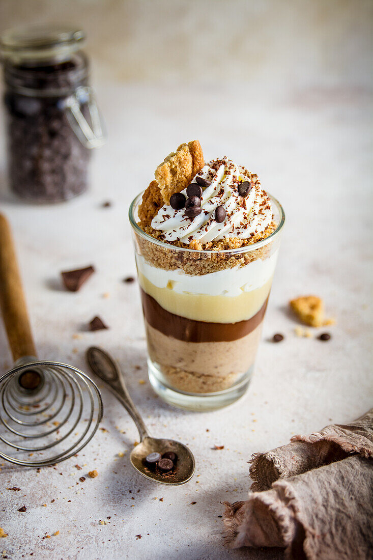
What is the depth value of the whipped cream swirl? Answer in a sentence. I'd estimate 0.391 m.
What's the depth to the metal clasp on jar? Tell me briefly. 0.599 m, roughly.
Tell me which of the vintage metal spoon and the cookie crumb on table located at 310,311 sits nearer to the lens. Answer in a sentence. I'd say the vintage metal spoon.
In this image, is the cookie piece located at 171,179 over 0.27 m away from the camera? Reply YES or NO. YES
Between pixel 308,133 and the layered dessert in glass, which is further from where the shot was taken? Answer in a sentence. That's pixel 308,133.
